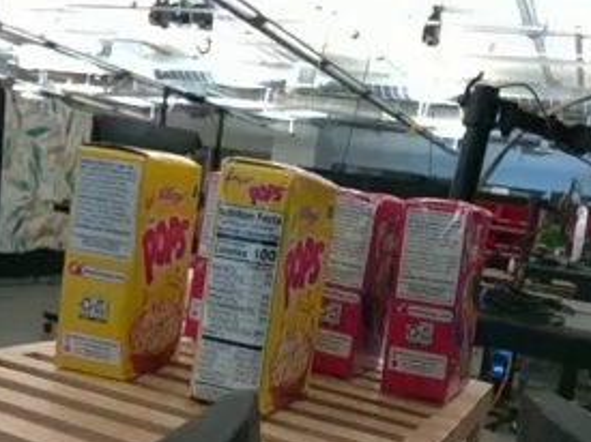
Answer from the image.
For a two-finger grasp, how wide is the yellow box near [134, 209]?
Approx. 2.7 in.
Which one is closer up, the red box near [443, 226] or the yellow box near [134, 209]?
The yellow box.
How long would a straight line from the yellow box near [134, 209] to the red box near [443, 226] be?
Approx. 7.0 in.
